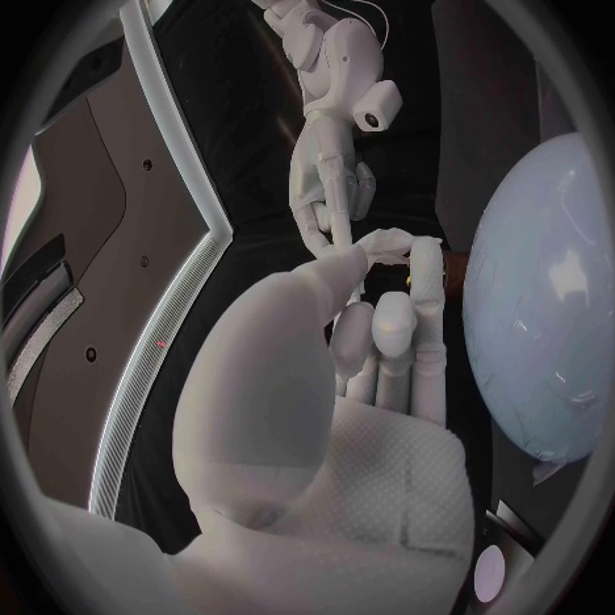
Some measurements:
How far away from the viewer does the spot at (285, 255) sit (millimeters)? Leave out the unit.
1164

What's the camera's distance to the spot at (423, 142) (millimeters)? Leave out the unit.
719

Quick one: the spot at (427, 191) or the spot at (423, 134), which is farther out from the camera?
spot at (427, 191)

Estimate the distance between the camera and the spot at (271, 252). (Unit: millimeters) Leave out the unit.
1240

